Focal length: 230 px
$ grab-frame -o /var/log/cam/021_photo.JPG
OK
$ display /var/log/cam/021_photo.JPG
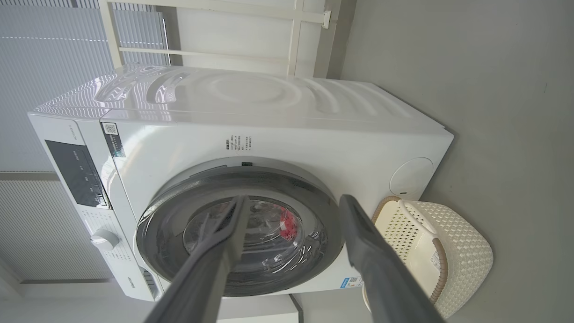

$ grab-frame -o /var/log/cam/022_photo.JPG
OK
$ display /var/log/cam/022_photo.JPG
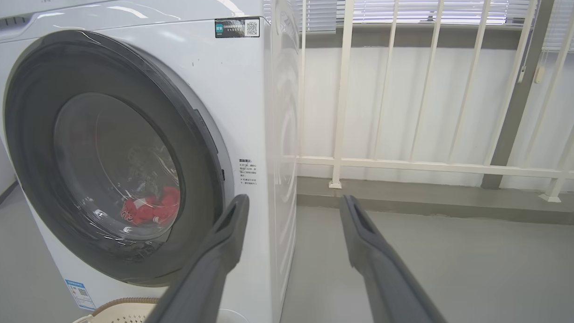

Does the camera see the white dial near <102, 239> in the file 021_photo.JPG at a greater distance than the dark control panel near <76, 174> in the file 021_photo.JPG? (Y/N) Y
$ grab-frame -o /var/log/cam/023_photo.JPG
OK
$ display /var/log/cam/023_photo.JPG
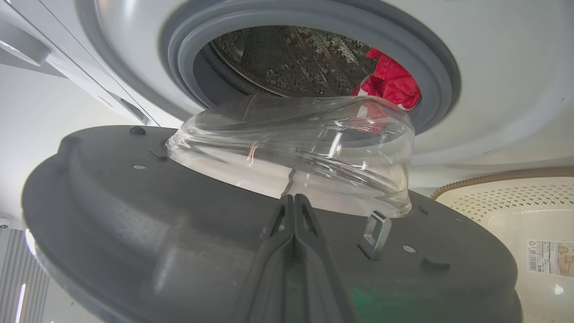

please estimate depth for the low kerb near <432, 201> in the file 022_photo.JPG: The scene depth at the low kerb near <432, 201> in the file 022_photo.JPG is 118.5 centimeters.
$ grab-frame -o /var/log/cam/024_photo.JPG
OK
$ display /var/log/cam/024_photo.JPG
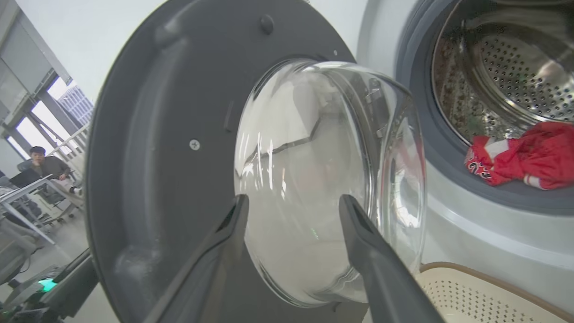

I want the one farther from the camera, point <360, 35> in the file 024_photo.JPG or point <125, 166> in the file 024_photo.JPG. As for point <360, 35> in the file 024_photo.JPG and point <125, 166> in the file 024_photo.JPG, the farther away is point <360, 35> in the file 024_photo.JPG.
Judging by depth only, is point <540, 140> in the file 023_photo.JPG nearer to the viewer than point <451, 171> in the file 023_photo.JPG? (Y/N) Y
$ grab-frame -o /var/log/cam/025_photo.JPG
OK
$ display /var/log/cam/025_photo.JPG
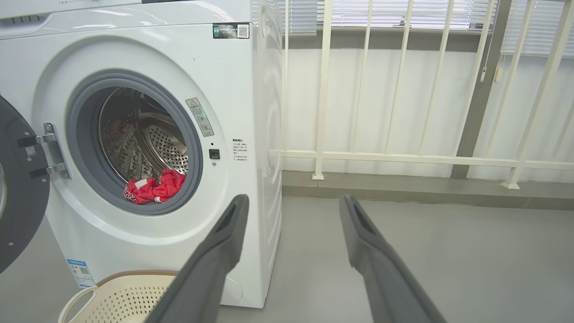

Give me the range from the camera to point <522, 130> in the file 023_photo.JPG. The distance between the lens and point <522, 130> in the file 023_photo.JPG is 24.9 centimeters.
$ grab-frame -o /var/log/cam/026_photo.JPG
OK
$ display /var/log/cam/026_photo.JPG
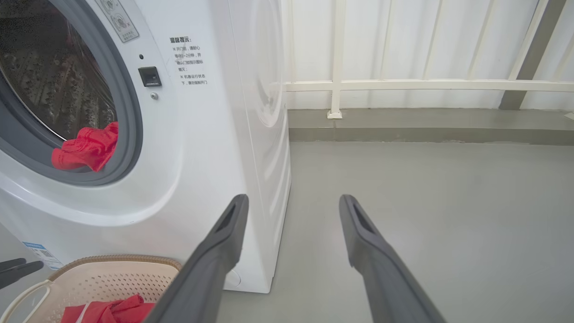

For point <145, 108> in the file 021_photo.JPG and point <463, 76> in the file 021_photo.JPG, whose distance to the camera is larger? Comparing how far point <145, 108> in the file 021_photo.JPG and point <463, 76> in the file 021_photo.JPG are from the camera, the farther is point <463, 76> in the file 021_photo.JPG.
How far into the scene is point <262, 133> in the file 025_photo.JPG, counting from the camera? From where the picture was taken, point <262, 133> in the file 025_photo.JPG is about 53.5 centimeters away.
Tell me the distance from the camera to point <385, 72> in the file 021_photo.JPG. From the lens, point <385, 72> in the file 021_photo.JPG is about 81.1 centimeters away.
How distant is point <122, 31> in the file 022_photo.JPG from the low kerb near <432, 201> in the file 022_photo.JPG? The distance from the low kerb near <432, 201> in the file 022_photo.JPG to point <122, 31> in the file 022_photo.JPG is 137.3 centimeters.
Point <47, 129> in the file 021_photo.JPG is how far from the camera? Relative to the camera, point <47, 129> in the file 021_photo.JPG sits at a depth of 37.8 centimeters.
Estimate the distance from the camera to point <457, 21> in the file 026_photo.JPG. Point <457, 21> in the file 026_photo.JPG appears at a camera distance of 103.0 centimeters.
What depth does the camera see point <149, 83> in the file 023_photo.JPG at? From where the picture was taken, point <149, 83> in the file 023_photo.JPG is about 33.2 centimeters away.
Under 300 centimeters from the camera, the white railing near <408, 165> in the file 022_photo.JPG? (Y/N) Y
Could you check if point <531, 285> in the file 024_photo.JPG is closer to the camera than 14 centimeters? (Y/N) N
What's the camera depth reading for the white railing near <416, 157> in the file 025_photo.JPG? From where the picture was taken, the white railing near <416, 157> in the file 025_photo.JPG is about 137.9 centimeters away.
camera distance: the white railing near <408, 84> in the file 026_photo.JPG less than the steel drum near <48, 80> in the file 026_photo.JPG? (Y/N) N
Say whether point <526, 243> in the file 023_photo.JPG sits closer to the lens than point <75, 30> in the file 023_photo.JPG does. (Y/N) N
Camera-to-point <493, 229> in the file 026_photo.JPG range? The estimated depth of point <493, 229> in the file 026_photo.JPG from the camera is 61.9 centimeters.
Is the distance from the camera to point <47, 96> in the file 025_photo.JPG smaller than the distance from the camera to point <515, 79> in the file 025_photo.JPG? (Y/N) Y
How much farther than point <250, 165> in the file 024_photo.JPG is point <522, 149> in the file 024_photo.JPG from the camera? The depth of point <522, 149> in the file 024_photo.JPG minus the depth of point <250, 165> in the file 024_photo.JPG comes out to 15.6 centimeters.
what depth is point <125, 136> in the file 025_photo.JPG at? Seen from the camera, point <125, 136> in the file 025_photo.JPG lies at a depth of 82.5 centimeters.
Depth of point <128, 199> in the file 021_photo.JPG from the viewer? Along the camera's viewing axis, point <128, 199> in the file 021_photo.JPG is 46.2 centimeters out.
